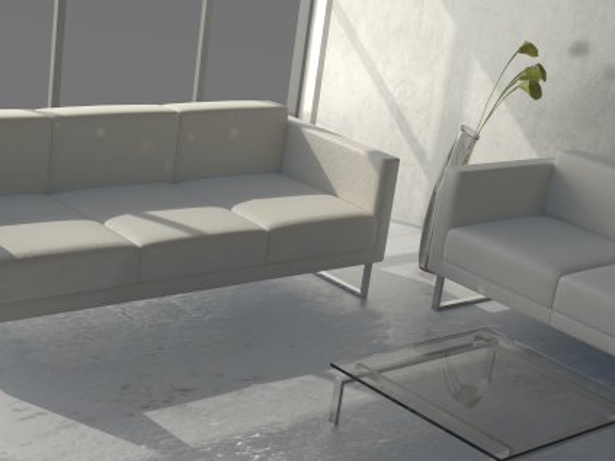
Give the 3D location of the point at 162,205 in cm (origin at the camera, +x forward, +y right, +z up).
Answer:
(482, -54, 9)

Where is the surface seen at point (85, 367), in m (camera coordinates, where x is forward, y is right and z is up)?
(4.28, -0.73, -0.45)

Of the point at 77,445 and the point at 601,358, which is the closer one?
the point at 77,445

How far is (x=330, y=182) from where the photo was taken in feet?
17.6

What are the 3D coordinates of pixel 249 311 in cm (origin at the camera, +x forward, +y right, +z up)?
(497, -22, -31)

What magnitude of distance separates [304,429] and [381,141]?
9.05 ft

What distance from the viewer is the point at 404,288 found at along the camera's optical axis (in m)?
5.47

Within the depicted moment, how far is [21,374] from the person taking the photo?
417 centimetres

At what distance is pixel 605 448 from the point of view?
4212mm

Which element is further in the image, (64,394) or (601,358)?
(601,358)

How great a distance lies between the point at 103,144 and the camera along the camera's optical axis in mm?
4919

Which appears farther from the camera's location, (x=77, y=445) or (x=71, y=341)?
(x=71, y=341)

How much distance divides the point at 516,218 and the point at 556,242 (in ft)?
1.06

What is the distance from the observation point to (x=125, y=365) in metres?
4.34

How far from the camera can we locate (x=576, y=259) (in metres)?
4.92

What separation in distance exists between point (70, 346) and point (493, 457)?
62.2 inches

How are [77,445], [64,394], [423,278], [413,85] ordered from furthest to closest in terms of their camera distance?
[413,85] > [423,278] > [64,394] > [77,445]

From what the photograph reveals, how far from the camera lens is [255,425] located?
4.04 m

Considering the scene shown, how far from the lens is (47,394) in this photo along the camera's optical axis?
160 inches

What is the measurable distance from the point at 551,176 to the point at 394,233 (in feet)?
3.26

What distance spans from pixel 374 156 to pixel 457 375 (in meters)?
1.29

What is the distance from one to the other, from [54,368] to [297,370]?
831mm

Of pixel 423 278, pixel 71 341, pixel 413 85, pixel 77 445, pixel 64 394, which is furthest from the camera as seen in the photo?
pixel 413 85
